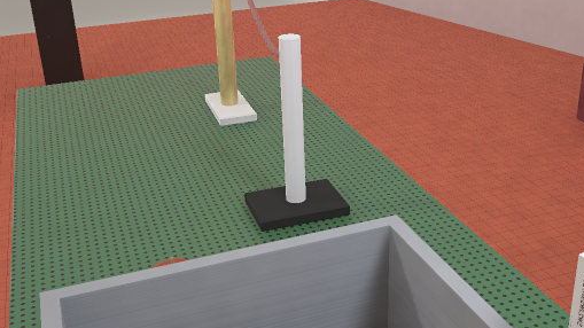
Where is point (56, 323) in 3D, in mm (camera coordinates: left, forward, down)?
(166, 508, 113)

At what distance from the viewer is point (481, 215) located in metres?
2.222

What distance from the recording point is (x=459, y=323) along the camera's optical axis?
1.722 ft

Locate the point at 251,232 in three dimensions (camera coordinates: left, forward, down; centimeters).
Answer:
(4.8, 85.0, 8.1)

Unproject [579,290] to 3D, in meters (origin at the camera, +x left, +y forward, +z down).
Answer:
(-0.174, 0.430, 0.076)

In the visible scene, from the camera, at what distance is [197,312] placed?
0.582 metres

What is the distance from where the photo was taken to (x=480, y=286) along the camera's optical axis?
0.732 m

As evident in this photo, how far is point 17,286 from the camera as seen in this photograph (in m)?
0.767

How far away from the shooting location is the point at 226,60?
1.169 metres

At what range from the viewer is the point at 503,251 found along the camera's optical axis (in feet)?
6.651

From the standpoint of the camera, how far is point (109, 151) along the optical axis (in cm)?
108.4

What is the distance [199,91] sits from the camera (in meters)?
1.325

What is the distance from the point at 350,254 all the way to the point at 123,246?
13.03 inches
